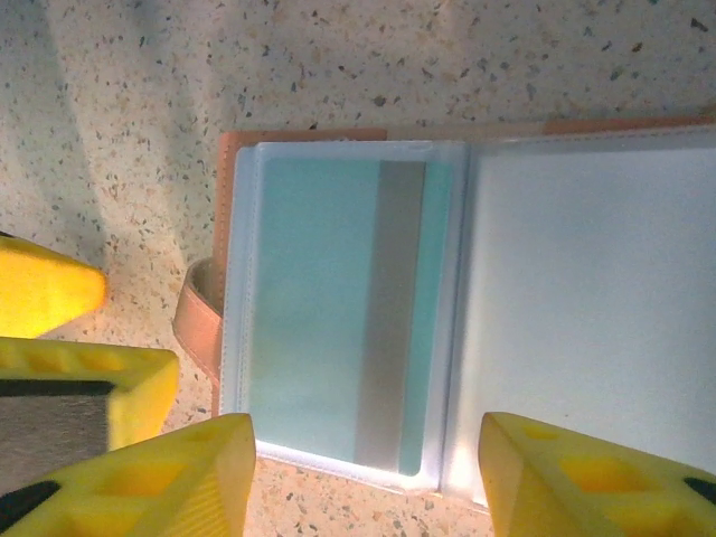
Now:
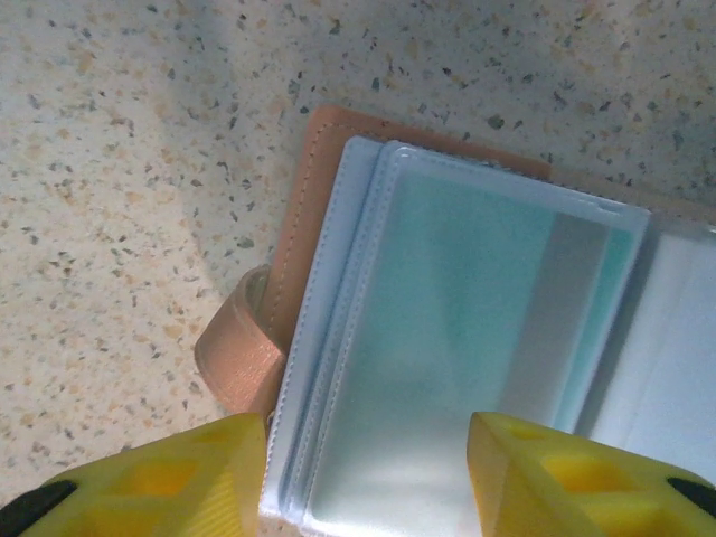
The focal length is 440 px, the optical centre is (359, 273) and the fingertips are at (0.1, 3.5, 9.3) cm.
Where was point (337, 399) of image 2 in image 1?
[251, 337]
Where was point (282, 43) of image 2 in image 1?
[233, 69]
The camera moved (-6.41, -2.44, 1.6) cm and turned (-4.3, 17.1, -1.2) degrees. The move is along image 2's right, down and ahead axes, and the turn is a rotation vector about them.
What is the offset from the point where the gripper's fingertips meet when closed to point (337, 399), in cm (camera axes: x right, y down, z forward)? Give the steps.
Match in image 1: (251, 337)
Lens distortion: small
Without the rotation = (251, 337) rotated by (4.3, -17.1, 1.2) degrees = (96, 305)
Disparity in x = 96 − 337 = -241 px
Pixels from centre = 96 − 359 = -263 px
Depth = (focal length × move right − pixels from centre × move ahead) / disparity = (440 × (-6.41) − (-263) × 1.6) / (-241) = (-2820.4 − (-420.8)) / (-241) = -2399.6 / (-241) = 10.0 cm
Right of the camera = (x − centre x) × depth / focal length = (337 − 359) × 10.0 / 440 = -0.5 cm
Down from the camera = (y − centre y) × depth / focal length = (399 − 273) × 10.0 / 440 = 2.9 cm
From the fingertips = (right, down, depth) − fingertips = (-0.5, 2.9, 10.0) − (0.1, 3.5, 9.3) = (-0.6, -0.6, 0.7) cm
If I closed now, would that point be between the fingertips? maybe
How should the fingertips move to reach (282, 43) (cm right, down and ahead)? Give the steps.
Match in image 1: (233, 69)
Lens distortion: small
Without the rotation = (233, 69) rotated by (4.3, -17.1, 1.2) degrees = (68, -12)
Disparity in x = 68 − 282 = -214 px
Pixels from centre = 68 − 359 = -291 px
Depth = (focal length × move right − pixels from centre × move ahead) / disparity = (440 × (-6.41) − (-291) × 1.6) / (-214) = (-2820.4 − (-465.6)) / (-214) = -2354.8 / (-214) = 11.0 cm
Right of the camera = (x − centre x) × depth / focal length = (282 − 359) × 11.0 / 440 = -1.9 cm
Down from the camera = (y − centre y) × depth / focal length = (43 − 273) × 11.0 / 440 = -5.8 cm
From the fingertips = (right, down, depth) − fingertips = (-1.9, -5.8, 11.0) − (0.1, 3.5, 9.3) = (-2.0, -9.3, 1.7) cm
If I closed now, would that point be between the fingertips? no
